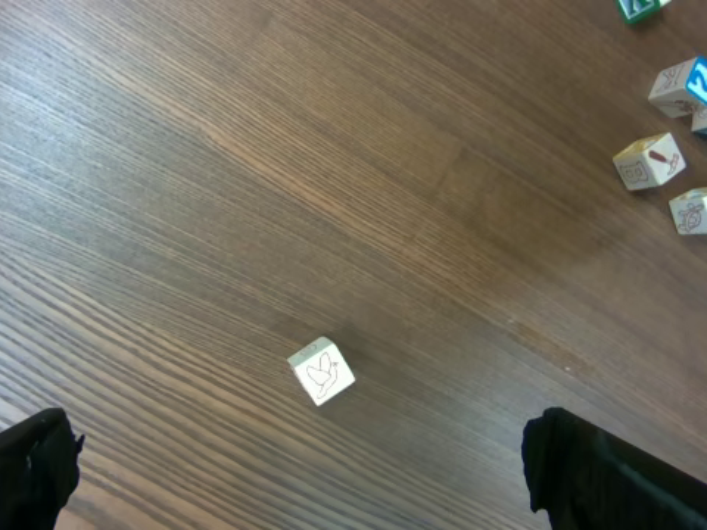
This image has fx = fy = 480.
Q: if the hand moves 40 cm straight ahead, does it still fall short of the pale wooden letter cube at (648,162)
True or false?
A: False.
